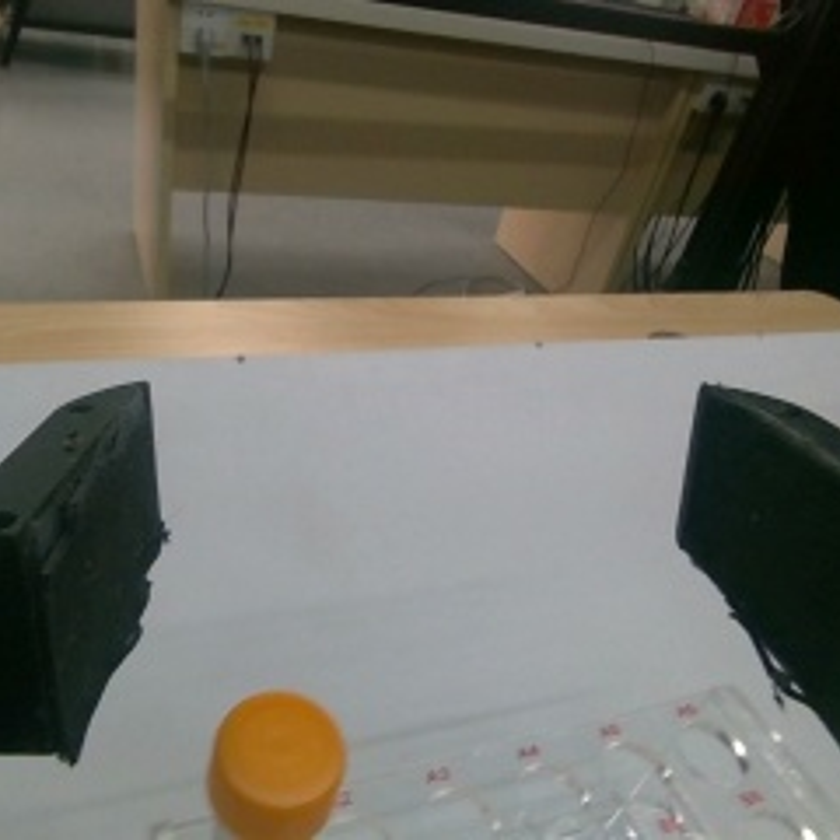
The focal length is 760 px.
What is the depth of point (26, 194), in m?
2.264
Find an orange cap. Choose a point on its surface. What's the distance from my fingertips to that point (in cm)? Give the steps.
Where the fingertips would meet: at (409, 433), depth ≈ 11.2 cm
Orange cap: at (278, 761), depth ≈ 11.5 cm
Forward = object depth - fingertip depth = 11.5 - 11.2 = 0.3 cm
Right of the fingertips ≈ -1.9 cm
Down from the fingertips ≈ 5.0 cm
Distance = √(forward² + right² + down²) = √(0.3² + (-1.9)² + 5.0²) = 5.4 cm
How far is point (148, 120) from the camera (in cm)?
168.7
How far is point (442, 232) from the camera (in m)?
2.555
